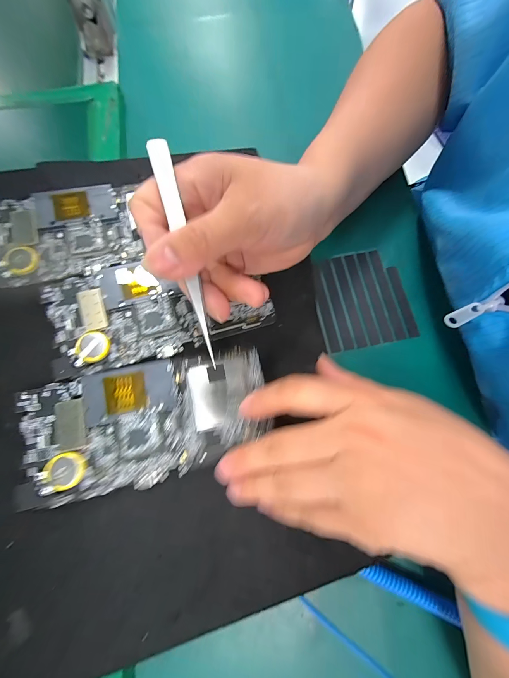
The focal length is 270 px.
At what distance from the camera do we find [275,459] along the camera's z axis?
147 millimetres

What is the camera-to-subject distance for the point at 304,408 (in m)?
0.15

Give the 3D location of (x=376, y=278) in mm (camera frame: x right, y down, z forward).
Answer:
(117, -59, 255)

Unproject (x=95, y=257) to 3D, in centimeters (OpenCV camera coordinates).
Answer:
(-11.9, -6.1, 19.9)

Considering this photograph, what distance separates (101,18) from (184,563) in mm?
542

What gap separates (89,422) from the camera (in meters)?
0.17

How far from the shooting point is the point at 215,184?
0.14 m

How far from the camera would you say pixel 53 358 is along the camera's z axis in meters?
0.17

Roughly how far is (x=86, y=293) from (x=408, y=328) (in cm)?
26.7

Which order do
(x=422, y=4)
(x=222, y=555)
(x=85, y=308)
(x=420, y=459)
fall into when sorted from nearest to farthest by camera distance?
(x=420, y=459), (x=222, y=555), (x=85, y=308), (x=422, y=4)

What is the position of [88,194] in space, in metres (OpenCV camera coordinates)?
(-0.129, -0.113, 0.206)

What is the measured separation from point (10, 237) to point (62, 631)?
0.812 ft

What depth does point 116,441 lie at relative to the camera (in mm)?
169

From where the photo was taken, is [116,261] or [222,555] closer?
[222,555]

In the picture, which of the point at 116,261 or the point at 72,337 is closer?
the point at 72,337

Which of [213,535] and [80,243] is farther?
[80,243]

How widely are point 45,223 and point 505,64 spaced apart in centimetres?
32.4

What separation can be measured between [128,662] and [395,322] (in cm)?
29.4

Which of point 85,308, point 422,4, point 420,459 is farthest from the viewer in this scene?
point 422,4

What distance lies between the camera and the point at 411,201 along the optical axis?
267 millimetres

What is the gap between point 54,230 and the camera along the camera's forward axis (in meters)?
0.20

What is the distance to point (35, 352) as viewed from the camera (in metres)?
0.17

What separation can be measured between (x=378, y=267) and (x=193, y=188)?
19.2 centimetres
